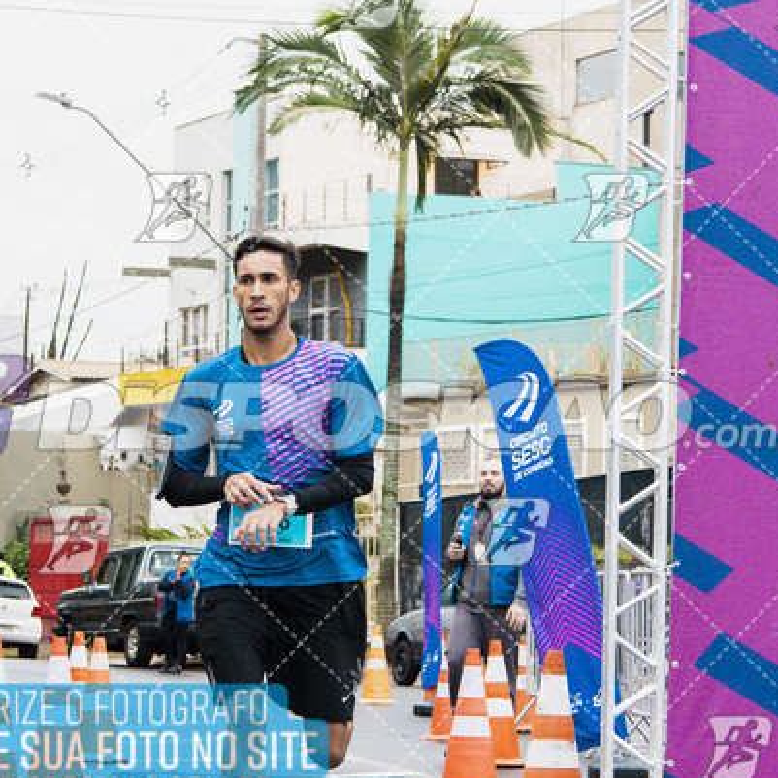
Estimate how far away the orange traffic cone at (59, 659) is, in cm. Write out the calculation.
Endpoints: (58, 635), (57, 683)
Actual size ≈ 29.1 cm
Size in the image = sqrt((58 - 57)^2 + (683 - 635)^2) = 48 px
Focal length ≈ 1830 px
Depth = focal length * actual size / size in the image = 1830 * 29.1 / 48 = 1109.4 cm
